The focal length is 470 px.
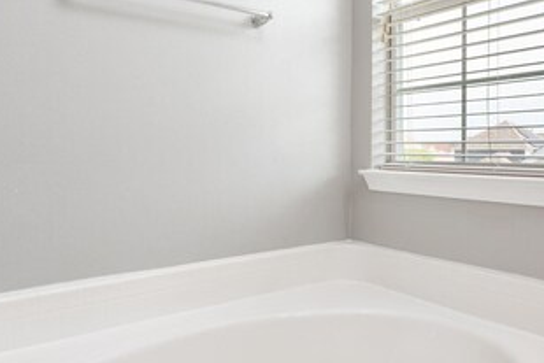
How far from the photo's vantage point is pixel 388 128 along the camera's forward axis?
1636 mm

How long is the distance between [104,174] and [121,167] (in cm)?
5

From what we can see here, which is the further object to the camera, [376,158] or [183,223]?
[376,158]

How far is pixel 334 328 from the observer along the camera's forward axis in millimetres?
1362

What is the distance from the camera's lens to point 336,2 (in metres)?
1.63

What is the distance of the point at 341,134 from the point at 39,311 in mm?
1083

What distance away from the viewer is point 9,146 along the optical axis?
42.1 inches

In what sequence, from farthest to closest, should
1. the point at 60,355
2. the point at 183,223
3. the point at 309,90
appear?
the point at 309,90 > the point at 183,223 > the point at 60,355

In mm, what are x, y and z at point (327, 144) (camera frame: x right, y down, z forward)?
(189, -133, 1648)

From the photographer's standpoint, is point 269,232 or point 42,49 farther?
point 269,232

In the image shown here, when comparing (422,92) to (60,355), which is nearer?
(60,355)

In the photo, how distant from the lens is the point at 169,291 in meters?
1.30

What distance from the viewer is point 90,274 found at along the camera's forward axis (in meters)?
1.20

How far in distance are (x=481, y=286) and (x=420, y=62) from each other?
0.70 metres

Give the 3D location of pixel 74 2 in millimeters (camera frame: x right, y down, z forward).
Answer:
(-486, -441, 1119)

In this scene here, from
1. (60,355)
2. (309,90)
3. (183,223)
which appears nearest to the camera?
(60,355)

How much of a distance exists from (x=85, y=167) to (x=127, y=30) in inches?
14.6

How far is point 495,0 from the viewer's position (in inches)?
51.5

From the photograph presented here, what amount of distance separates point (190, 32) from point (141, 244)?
60 centimetres

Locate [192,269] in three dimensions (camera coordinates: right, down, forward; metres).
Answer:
(-0.23, 0.24, 1.35)

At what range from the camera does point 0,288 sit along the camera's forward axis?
109 centimetres

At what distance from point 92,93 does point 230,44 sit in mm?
437

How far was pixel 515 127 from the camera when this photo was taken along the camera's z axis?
1.26m
